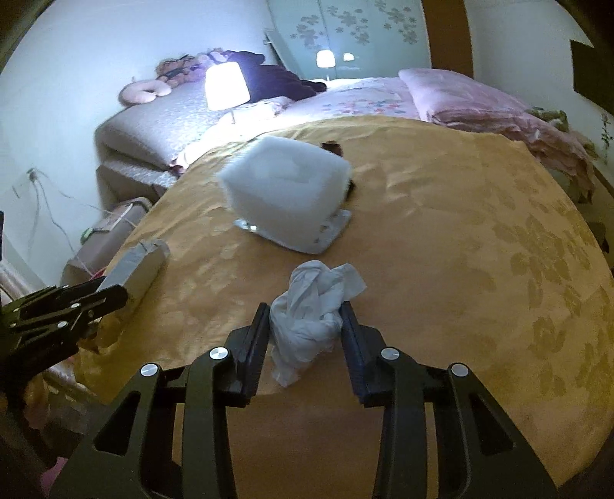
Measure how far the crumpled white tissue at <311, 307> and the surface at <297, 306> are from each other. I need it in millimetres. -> Approximately 7 mm.
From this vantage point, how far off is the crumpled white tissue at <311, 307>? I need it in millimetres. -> That's 116 mm.
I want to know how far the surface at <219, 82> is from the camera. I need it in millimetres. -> It's 678 mm away.
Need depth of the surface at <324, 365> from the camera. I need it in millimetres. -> I'd say 119 mm.
